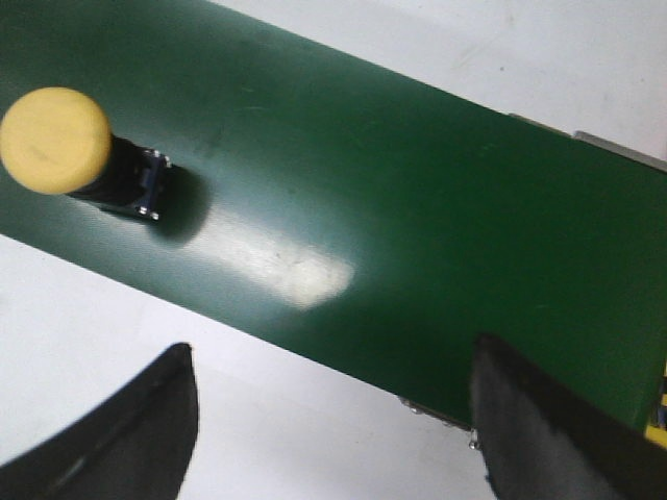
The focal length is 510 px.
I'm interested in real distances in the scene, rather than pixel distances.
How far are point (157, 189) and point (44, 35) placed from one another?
10.9 centimetres

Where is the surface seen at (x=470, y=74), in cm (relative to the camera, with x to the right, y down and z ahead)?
(9.0, -10.5, 33.0)

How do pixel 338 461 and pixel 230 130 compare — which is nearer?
pixel 230 130

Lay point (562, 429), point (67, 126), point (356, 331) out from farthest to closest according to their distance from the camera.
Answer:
1. point (356, 331)
2. point (67, 126)
3. point (562, 429)

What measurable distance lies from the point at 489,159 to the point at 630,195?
2.74 inches

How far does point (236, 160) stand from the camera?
10.03 inches

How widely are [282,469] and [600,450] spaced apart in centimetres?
26.6

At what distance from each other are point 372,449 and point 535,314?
5.11 inches

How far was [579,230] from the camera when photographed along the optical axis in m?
0.25

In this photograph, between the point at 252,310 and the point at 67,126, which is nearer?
the point at 67,126

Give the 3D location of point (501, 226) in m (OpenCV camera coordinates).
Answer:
(0.084, -0.006, 0.251)

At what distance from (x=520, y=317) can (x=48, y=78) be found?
262 millimetres

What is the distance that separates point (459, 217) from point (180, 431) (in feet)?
0.60

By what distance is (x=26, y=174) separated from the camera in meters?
0.18

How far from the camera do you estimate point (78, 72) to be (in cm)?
26.3

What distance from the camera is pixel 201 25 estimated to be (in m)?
0.26

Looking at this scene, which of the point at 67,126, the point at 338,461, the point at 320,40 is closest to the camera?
the point at 67,126

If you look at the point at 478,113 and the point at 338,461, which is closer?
the point at 478,113

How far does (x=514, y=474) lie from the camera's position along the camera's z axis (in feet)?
0.30

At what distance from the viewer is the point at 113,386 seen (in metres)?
0.31

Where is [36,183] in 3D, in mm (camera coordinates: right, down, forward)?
(-102, -19, 180)

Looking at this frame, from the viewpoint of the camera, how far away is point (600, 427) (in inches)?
3.00

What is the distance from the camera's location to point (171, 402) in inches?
3.75
